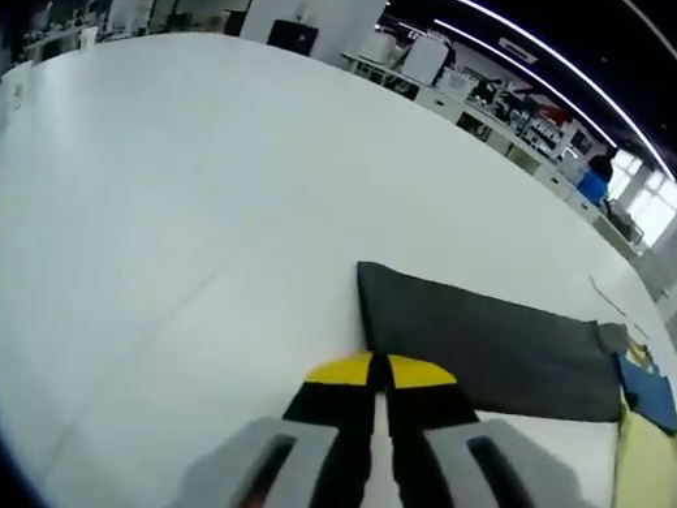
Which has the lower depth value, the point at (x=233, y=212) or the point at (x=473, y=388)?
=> point at (x=473, y=388)
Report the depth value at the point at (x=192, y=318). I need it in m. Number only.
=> 0.130
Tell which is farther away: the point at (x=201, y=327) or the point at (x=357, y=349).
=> point at (x=357, y=349)
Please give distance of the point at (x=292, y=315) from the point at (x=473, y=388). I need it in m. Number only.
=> 0.121
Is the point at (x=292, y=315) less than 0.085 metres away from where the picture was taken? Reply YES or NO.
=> NO.
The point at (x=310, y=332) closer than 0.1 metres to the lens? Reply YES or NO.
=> NO.
